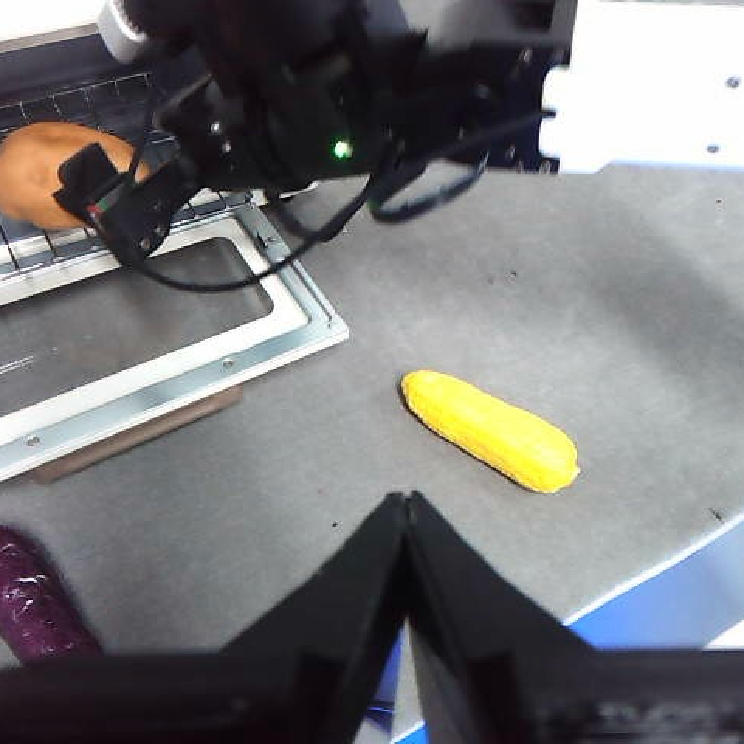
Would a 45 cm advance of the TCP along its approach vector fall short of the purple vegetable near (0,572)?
no
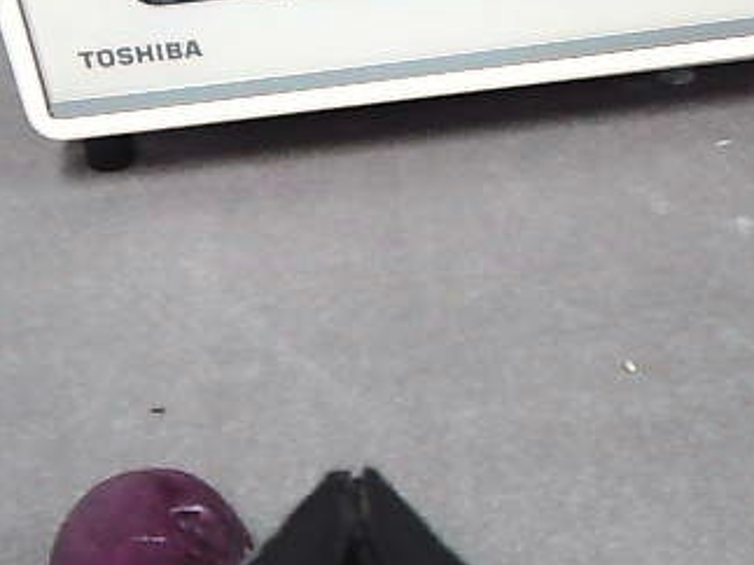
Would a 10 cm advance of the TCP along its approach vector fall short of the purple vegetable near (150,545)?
no
